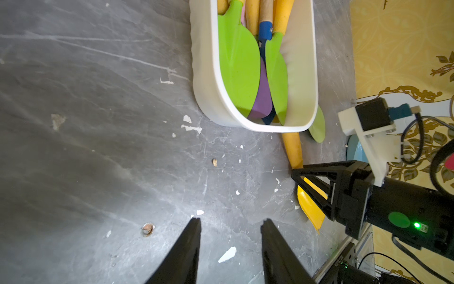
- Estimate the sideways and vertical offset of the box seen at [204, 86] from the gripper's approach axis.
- Aligning the claw with the box seen at [204, 86] in the end effector's frame takes 2.0 centimeters to the left and 6.4 centimeters up.
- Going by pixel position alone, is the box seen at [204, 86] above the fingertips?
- Yes.
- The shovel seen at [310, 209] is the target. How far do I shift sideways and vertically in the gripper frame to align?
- Move 15.2 centimeters to the right and 15.0 centimeters down.
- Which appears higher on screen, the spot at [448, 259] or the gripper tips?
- The gripper tips are higher in the image.
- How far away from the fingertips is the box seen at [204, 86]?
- Distance is 10.3 centimeters.
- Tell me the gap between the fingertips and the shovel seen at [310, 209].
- 25.5 centimeters in a straight line.
